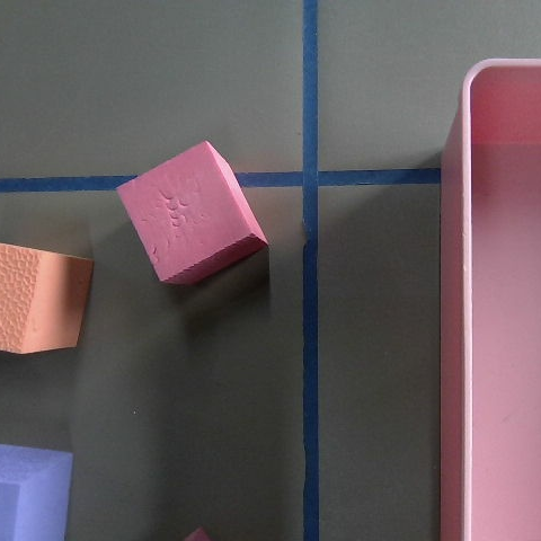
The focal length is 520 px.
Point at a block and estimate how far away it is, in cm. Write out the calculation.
Position in the image: (19, 298)
Opposite edges: (5, 349), (22, 247)
Size in the image = sqrt((22 - 5)**2 + (349 - 247)**2) = 103 px
Actual size ~ 5.9 cm
Depth = focal length * actual size / size in the image = 520 * 5.9 / 103 = 29.8 cm
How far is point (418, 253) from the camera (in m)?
0.346
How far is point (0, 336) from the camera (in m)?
0.298
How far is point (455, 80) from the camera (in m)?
0.352
